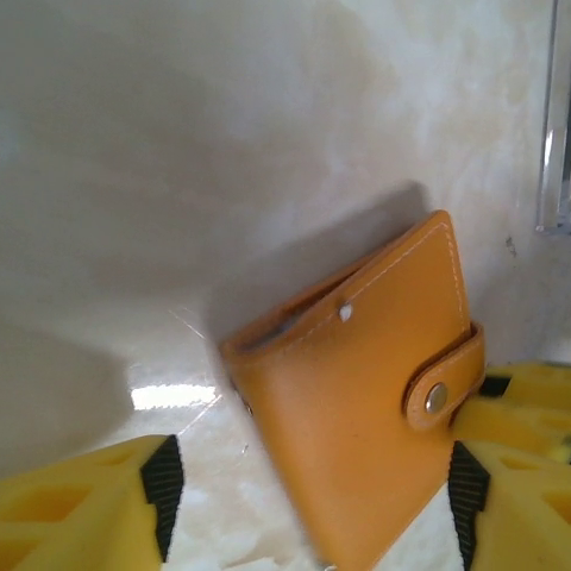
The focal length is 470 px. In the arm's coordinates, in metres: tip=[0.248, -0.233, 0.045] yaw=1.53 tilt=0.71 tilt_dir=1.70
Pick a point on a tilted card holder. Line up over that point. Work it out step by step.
Tilted card holder: at (349, 399)
Spot straight below the gripper: (262, 417)
Offset right in the picture ~ 0.025 m
Offset up in the picture ~ -0.003 m
Picture right, in the arm's axes = (cos(yaw), sin(yaw)) = (cos(1.53), sin(1.53)) = (0.041, 0.999)
Picture up, in the arm's axes = (-sin(yaw), cos(yaw)) = (-0.999, 0.041)
Move = offset right * picture right + offset up * picture up = 0.025 * (0.041, 0.999) + (-0.003) * (-0.999, 0.041) = (0.004, 0.025) m
Goal = tip + move = (0.248, -0.233) + (0.004, 0.025) = (0.252, -0.208) m
Distance to move = sqrt(0.004**2 + 0.025**2) = 0.025 m
Already lined up (within 0.02 m)? 0.025 >= 0.02, so no
